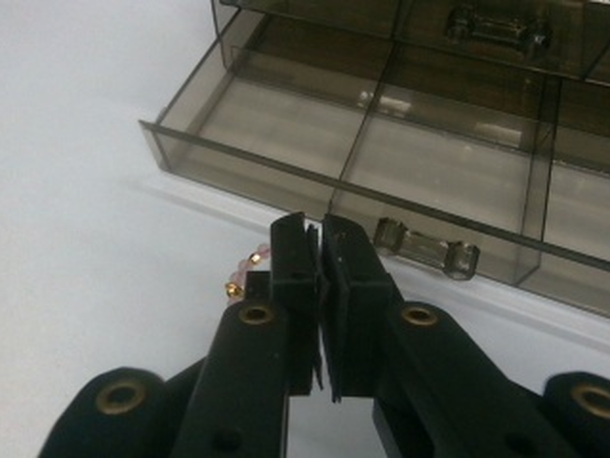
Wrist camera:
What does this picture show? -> A black robot gripper is over a white surface in front of a smoky, see-through drawer unit with a drawer pulled out, and a string of pink and gold beads is partly hidden behind the gripper.
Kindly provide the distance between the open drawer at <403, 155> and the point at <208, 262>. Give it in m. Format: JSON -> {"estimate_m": 0.098}
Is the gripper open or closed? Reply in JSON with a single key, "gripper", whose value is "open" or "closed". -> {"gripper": "closed"}
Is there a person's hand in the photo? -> No, there isn't.
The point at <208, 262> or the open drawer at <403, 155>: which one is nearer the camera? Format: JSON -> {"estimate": "point at <208, 262>"}
